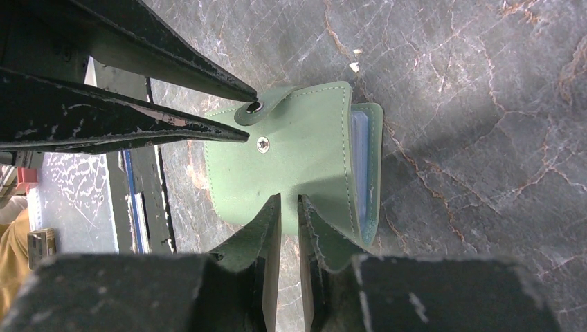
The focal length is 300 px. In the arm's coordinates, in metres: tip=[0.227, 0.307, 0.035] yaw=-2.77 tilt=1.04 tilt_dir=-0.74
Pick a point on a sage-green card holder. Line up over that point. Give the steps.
Sage-green card holder: pixel (292, 162)
Where the gripper would land: (296, 199)
Gap right in the picture ~ -0.001 m
Gap up in the picture ~ 0.019 m
Picture right, in the arm's axes = (cos(yaw), sin(yaw)) = (cos(-2.77), sin(-2.77)) = (-0.932, -0.363)
Picture up, in the arm's axes = (-sin(yaw), cos(yaw)) = (0.363, -0.932)
Move = gap right * picture right + gap up * picture up = -0.001 * (-0.932, -0.363) + 0.019 * (0.363, -0.932) = (0.008, -0.017) m
Goal = tip + move = (0.227, 0.307) + (0.008, -0.017) = (0.235, 0.290) m
Distance to move = sqrt(0.008**2 + (-0.017)**2) = 0.019 m
Lined up before the move (within 0.02 m)? 0.019 < 0.02, so yes
